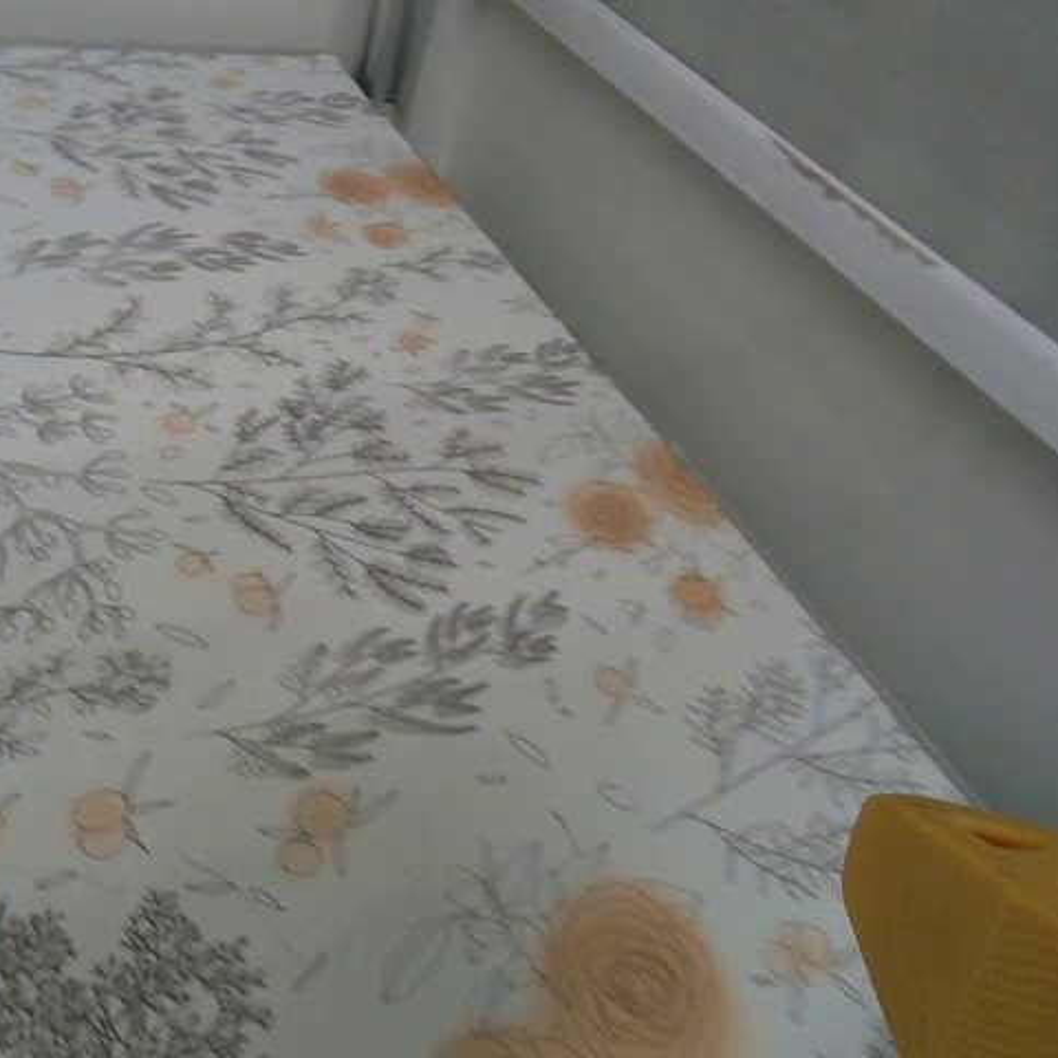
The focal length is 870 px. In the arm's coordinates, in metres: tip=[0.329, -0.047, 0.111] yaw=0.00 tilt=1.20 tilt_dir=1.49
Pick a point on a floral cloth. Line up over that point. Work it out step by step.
Floral cloth: pixel (175, 512)
Going straight down, the gripper lands at: (306, 1046)
Offset right in the image ≈ -0.047 m
Offset up in the image ≈ 0.129 m
Image right, in the arm's axes = (cos(yaw), sin(yaw)) = (cos(0.00), sin(0.00)) = (1.000, 0.000)
Image up, in the arm's axes = (-sin(yaw), cos(yaw)) = (0.000, 1.000)
Move = offset right * image right + offset up * image up = -0.047 * (1.000, 0.000) + 0.129 * (0.000, 1.000) = (-0.047, 0.129) m
New position = tip + move = (0.329, -0.047) + (-0.047, 0.129) = (0.282, 0.082) m
Length of the move = sqrt((-0.047)^2 + 0.129^2) = 0.137 m
Lined up already (within 0.02 m)? 0.137 >= 0.02, so no
